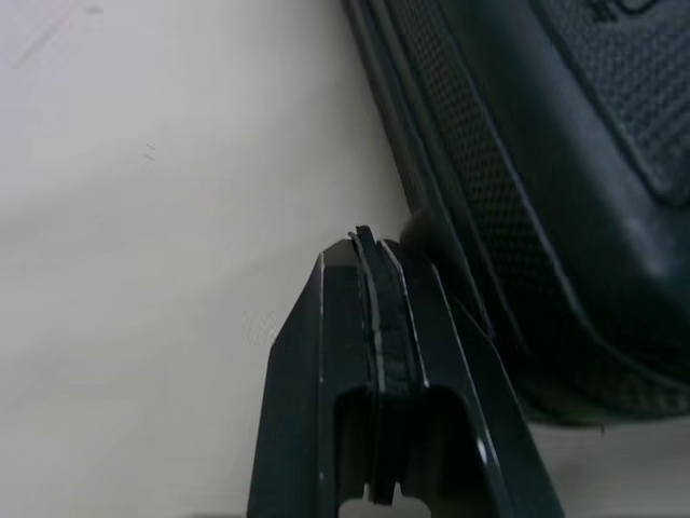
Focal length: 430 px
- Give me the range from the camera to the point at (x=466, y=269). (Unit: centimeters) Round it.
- 7cm
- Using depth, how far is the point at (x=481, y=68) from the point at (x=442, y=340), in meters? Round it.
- 0.04m
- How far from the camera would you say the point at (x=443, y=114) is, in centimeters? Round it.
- 8cm
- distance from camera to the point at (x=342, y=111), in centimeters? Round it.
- 13cm
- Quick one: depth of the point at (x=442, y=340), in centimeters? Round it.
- 6cm
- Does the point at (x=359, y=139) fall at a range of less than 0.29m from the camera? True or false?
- True
